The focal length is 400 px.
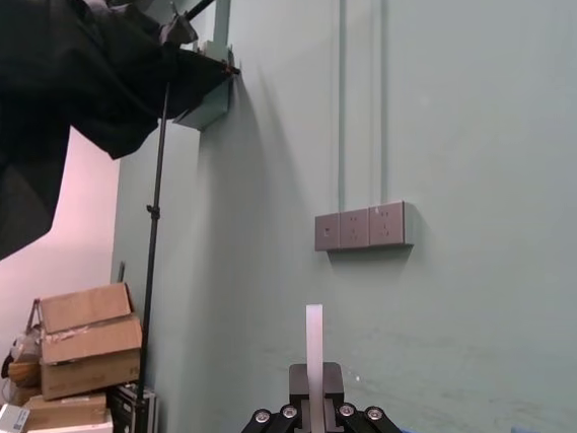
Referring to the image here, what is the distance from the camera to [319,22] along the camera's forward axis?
1.13 metres

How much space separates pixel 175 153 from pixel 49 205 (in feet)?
2.31

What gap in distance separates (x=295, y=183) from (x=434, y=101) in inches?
17.51

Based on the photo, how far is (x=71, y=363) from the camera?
1.65 m

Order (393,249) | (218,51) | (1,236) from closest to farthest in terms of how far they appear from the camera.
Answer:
(393,249)
(1,236)
(218,51)

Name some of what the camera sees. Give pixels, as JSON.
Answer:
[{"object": "rod", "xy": [314, 359]}]

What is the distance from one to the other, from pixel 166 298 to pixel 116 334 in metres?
0.27

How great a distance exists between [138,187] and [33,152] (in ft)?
3.50

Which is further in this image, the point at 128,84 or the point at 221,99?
the point at 221,99

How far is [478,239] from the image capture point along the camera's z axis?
2.299ft

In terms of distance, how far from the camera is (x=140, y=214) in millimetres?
2216

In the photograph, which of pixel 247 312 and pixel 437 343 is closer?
pixel 437 343

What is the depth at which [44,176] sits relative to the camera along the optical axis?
1257 mm

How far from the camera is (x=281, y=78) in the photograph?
1251 mm

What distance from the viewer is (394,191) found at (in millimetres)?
857

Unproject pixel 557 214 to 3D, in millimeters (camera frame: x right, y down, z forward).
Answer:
(413, -3, 608)

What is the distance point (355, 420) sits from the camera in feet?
0.47

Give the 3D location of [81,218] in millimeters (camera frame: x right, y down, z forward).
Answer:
(-1303, 14, 2509)
